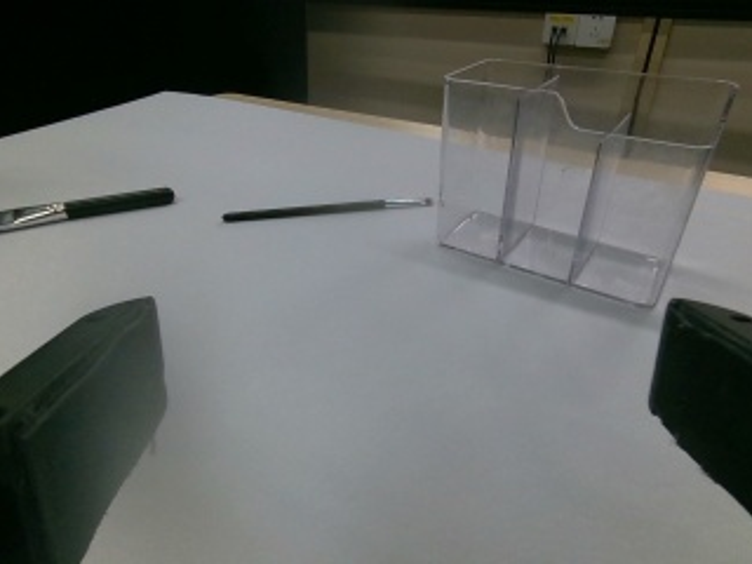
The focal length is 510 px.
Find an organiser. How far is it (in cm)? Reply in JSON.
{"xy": [579, 146], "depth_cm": 23.9}
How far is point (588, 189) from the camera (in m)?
0.25
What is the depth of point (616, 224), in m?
0.25
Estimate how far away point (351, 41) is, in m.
1.62
